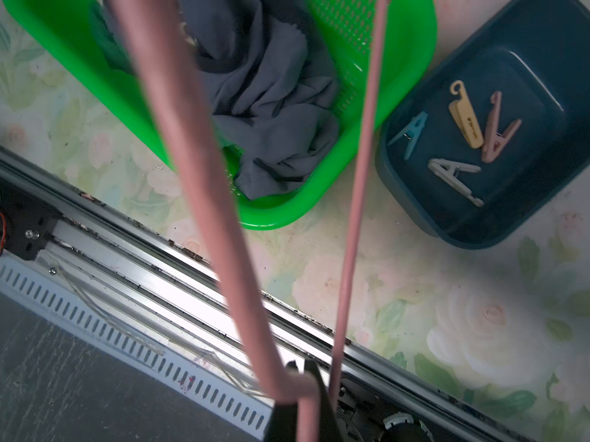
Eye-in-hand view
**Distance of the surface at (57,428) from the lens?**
31.6 cm

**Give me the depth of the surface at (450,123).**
31.0 cm

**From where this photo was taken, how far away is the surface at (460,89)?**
28.1 cm

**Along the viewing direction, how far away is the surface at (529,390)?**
29.3 cm

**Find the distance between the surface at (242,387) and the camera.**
31.0 cm

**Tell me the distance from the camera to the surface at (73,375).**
32.0 cm

